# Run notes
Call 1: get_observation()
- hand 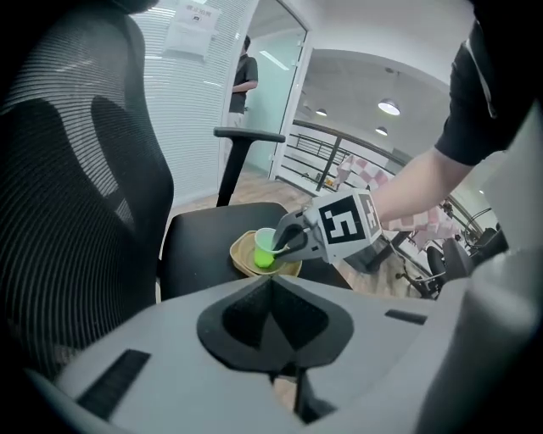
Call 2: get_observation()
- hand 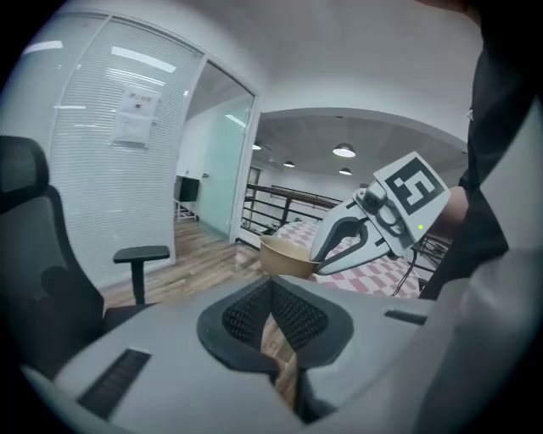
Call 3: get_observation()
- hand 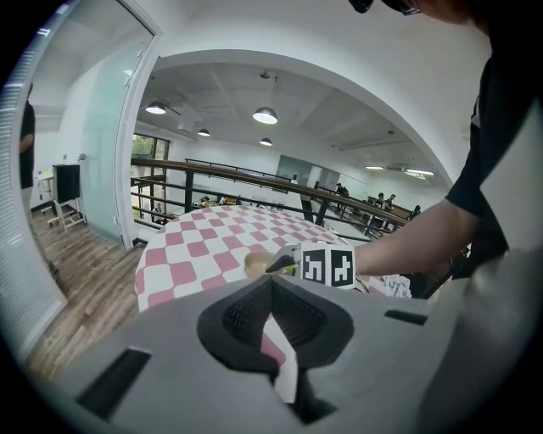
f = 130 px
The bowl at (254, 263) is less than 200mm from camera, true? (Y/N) N
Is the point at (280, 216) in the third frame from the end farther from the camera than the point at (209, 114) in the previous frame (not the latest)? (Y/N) N
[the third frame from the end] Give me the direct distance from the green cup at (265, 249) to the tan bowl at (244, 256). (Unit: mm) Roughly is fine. 84mm
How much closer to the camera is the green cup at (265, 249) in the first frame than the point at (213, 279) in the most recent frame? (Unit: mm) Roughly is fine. 47mm
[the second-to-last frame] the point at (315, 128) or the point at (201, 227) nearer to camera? the point at (201, 227)
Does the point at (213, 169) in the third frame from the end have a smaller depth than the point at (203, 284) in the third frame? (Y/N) N
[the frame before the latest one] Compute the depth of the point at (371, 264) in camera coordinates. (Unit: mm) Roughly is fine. 573mm
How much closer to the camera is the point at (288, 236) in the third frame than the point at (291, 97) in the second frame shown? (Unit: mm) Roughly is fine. 817mm
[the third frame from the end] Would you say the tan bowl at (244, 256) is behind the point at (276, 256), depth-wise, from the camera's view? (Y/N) Y
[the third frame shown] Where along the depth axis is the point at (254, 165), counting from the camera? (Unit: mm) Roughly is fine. 5860mm
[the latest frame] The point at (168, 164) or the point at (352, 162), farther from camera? the point at (352, 162)
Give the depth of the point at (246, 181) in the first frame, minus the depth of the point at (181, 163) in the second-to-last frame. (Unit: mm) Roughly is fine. -830mm
